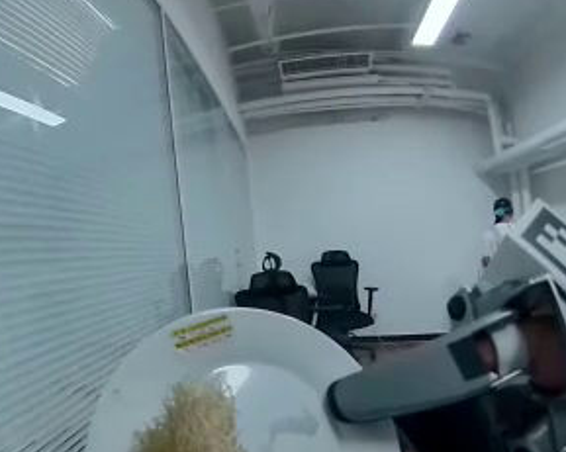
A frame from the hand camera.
> At what distance from the camera does pixel <330, 120> appear, in centimetres?
369.3 cm
> At what distance from the camera does pixel <44, 94> appear, in centimetres?
51.7 cm
> At what distance from the camera does pixel <2, 89> appear, in centimetres?
40.7 cm
> At what distance from the camera does pixel <349, 177> appear, in centimetres?
356.8 cm
> At what distance from the camera does pixel <196, 407> appear, in centimetres?
7.9 cm
> At what distance from the camera does pixel <49, 402> appear, in centimetres?
36.5 cm
> What's the depth to pixel <89, 90>, in centimetres?
68.5 cm
> For the log: distance between pixel <349, 177> and pixel <49, 402>, in centimetres?
351.8 cm
